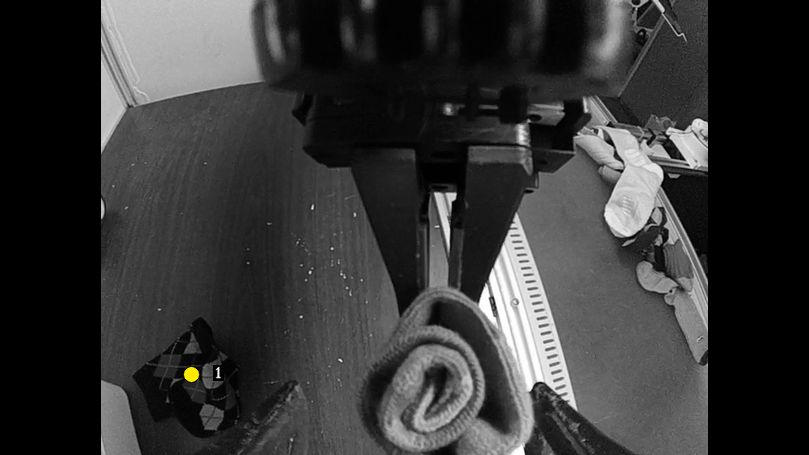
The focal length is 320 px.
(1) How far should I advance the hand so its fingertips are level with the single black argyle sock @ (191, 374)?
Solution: roughly 5.6 inches
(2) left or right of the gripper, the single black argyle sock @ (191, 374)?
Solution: left
